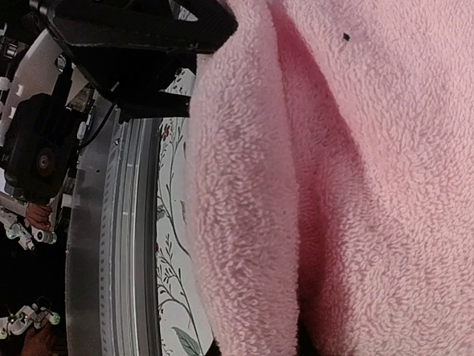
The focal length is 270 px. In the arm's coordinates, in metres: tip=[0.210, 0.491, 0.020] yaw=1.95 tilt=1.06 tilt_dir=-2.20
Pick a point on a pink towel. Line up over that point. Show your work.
Pink towel: at (350, 177)
Where the gripper would land: (278, 299)
Gap right in the image: about 0.038 m
Gap up in the image: about 0.041 m
Image right, in the arm's axes = (cos(yaw), sin(yaw)) = (cos(1.95), sin(1.95)) = (-0.370, 0.929)
Image up, in the arm's axes = (-sin(yaw), cos(yaw)) = (-0.929, -0.370)
Move = gap right * image right + gap up * image up = 0.038 * (-0.370, 0.929) + 0.041 * (-0.929, -0.370) = (-0.052, 0.020) m
Target = tip + move = (0.210, 0.491) + (-0.052, 0.020) = (0.158, 0.511) m
Distance to move = sqrt((-0.052)^2 + 0.020^2) = 0.056 m
Lined up before the move (within 0.02 m)? 0.056 >= 0.02, so no
